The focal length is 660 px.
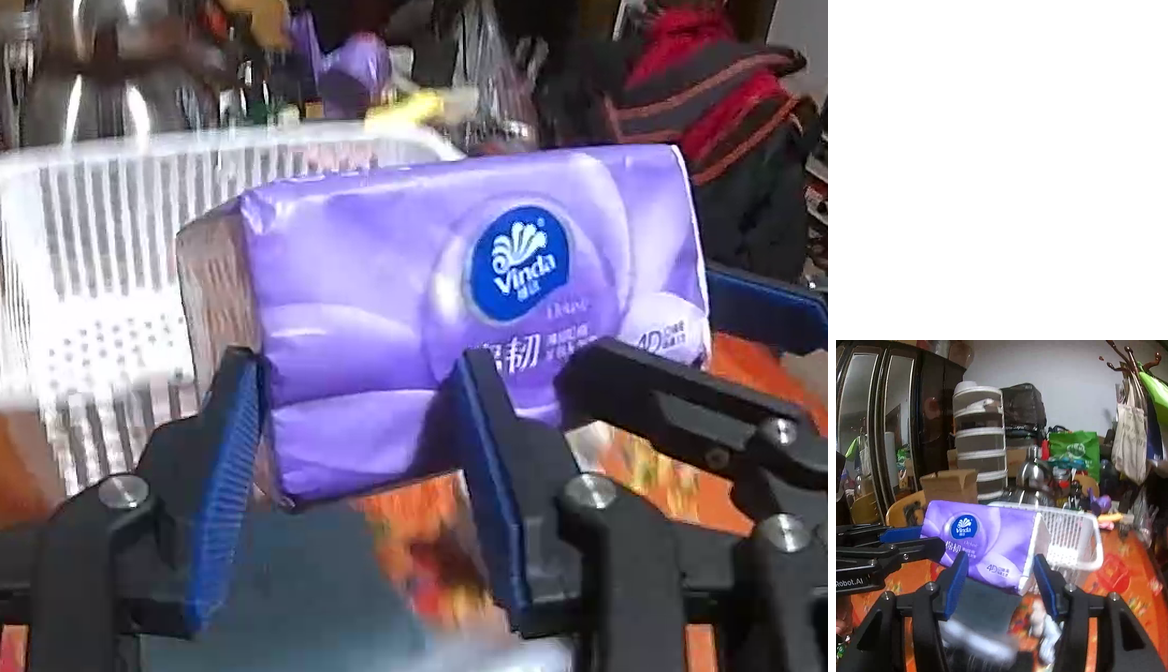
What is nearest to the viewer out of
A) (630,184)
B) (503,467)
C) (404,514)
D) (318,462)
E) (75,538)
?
(75,538)

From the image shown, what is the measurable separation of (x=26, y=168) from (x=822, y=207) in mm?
2988

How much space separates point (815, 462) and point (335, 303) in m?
0.098

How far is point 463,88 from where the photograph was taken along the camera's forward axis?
80.3 centimetres

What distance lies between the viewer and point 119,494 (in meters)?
0.077

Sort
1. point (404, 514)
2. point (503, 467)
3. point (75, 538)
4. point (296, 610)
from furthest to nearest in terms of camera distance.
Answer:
point (404, 514)
point (296, 610)
point (503, 467)
point (75, 538)

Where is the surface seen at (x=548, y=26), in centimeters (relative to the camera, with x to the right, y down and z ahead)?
(23.9, -51.2, 101.3)

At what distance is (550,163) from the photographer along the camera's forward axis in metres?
0.131

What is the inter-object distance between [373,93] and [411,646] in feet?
1.858

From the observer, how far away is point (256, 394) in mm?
112

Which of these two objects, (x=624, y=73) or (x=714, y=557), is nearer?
(x=714, y=557)

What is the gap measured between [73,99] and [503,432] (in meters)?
0.434

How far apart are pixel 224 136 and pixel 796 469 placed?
1.279ft

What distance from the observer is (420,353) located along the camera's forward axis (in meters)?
0.122

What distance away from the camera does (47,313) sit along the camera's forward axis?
0.398 m

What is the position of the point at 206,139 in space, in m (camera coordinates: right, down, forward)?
(-0.135, -0.125, 0.401)

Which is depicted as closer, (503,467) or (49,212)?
(503,467)

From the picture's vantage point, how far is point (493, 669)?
27.5cm

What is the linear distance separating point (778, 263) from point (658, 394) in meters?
0.799

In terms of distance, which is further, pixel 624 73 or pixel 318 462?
pixel 624 73

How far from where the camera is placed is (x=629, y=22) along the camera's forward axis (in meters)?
2.090

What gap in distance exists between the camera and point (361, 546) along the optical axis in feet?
1.028

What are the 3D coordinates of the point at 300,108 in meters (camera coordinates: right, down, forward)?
(-0.120, -0.242, 0.668)
